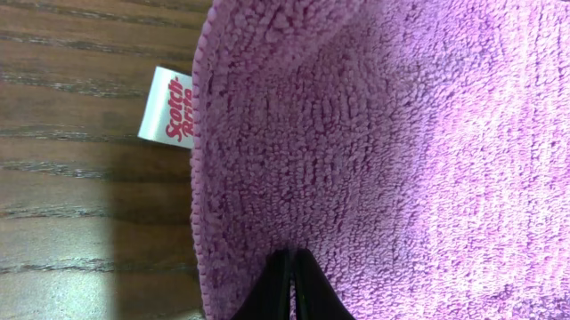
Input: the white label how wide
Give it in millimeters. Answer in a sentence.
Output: The real width of the white label is roughly 12 millimetres.
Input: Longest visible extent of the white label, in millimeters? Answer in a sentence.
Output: The physical length of the white label comes to roughly 20 millimetres.
